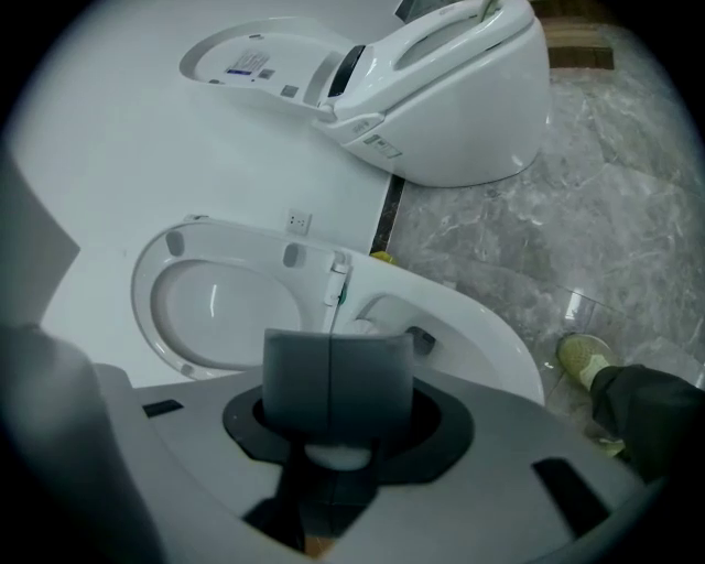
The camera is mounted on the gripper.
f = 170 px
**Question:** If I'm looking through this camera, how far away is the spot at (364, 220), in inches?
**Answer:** approx. 27.4in

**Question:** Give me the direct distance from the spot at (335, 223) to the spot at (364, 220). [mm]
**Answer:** approx. 136mm

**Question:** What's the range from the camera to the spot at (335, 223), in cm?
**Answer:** approx. 63.3cm

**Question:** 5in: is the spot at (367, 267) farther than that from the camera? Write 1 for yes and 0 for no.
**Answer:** 1

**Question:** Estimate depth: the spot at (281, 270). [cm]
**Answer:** approx. 27.0cm

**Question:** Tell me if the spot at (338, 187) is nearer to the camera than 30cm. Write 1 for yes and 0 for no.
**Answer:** 0

